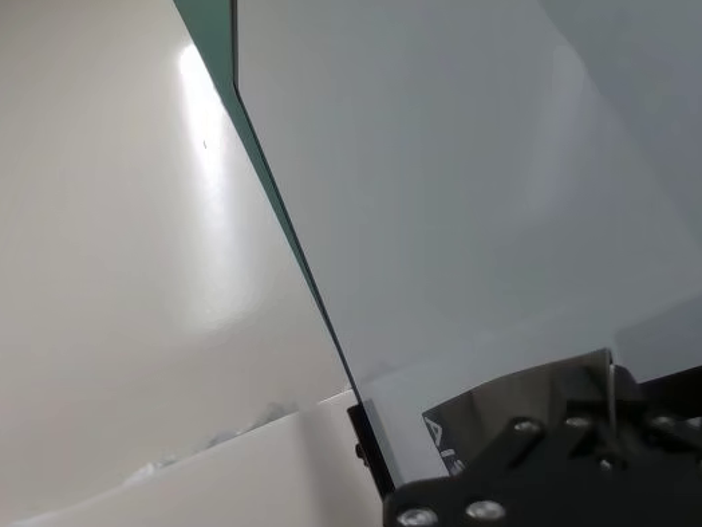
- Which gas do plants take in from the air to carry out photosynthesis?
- Plants take in carbon dioxide for photosynthesis.
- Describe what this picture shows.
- A black gripper with silvery screws reaches in from the lower right in front of smooth, pale panels, with a narrow green strip between them and a shiny reflection on the left.
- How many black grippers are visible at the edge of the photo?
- There is one black gripper.
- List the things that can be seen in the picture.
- Pale glossy surfaces, a green strip, a black gripper
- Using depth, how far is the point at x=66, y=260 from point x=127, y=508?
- ~1.5 ft
